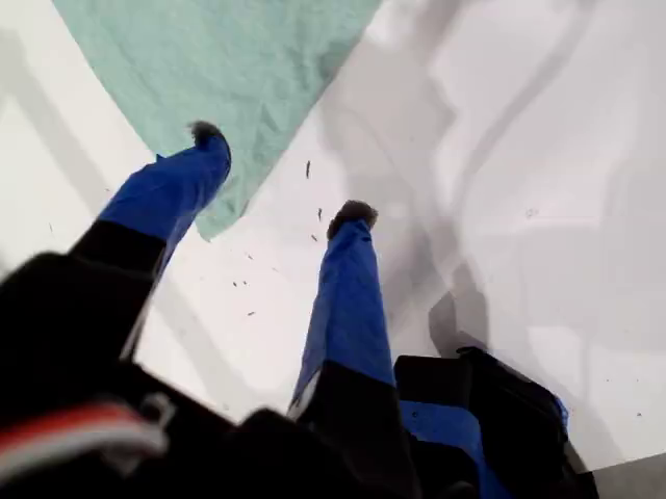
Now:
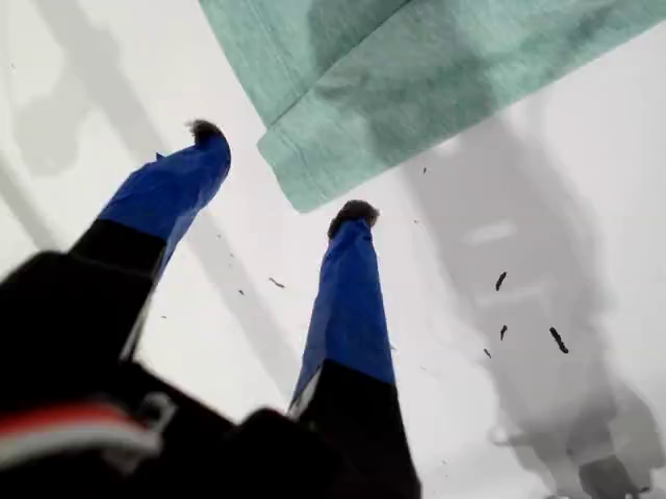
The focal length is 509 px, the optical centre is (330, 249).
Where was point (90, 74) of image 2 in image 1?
out of view
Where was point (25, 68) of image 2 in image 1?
out of view
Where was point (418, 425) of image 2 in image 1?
[283, 326]
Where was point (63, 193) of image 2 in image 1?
out of view
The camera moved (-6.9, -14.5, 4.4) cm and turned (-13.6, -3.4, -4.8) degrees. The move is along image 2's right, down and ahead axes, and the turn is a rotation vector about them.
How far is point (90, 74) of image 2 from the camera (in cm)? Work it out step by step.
Same point in image 1: out of view, so can't triangulate
Depth by eye ~ 28.6 cm
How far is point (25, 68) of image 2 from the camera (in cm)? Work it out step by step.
Same point in image 1: out of view, so can't triangulate
Depth by eye ~ 30.5 cm
